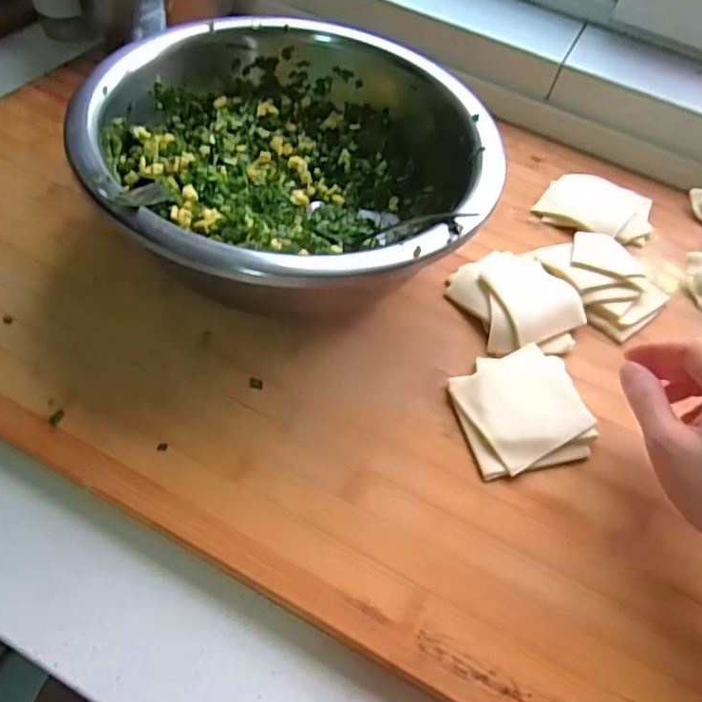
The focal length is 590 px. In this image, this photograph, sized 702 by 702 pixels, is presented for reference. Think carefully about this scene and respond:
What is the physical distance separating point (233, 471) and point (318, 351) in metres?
0.10

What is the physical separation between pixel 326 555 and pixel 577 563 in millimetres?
136

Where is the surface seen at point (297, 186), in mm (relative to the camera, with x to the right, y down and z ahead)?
(-39, -121, 431)

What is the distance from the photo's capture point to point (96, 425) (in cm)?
33.7

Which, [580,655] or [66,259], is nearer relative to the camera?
[580,655]

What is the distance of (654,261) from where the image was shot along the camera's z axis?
1.600ft

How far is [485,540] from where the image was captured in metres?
0.32

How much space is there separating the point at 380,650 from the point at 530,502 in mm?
117

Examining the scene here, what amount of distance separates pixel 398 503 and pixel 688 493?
0.475 feet

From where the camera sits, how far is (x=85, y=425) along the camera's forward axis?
1.100 ft

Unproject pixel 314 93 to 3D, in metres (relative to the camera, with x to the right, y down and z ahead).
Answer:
(-0.029, -0.210, 0.476)

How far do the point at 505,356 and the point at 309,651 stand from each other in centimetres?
21.2

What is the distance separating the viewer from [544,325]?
1.291 feet

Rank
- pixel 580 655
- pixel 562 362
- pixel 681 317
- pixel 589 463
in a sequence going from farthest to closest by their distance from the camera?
pixel 681 317
pixel 562 362
pixel 589 463
pixel 580 655

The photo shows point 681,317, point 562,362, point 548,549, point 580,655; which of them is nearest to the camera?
point 580,655

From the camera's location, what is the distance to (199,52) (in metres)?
0.42

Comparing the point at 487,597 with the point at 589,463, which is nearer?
the point at 487,597

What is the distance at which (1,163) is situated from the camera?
43.5cm

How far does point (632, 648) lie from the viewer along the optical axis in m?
0.30

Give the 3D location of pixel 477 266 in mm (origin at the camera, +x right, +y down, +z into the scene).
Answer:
(92, -62, 429)

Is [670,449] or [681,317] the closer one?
[670,449]

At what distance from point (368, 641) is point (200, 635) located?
0.08 m

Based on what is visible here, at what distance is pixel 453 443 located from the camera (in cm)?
35.2
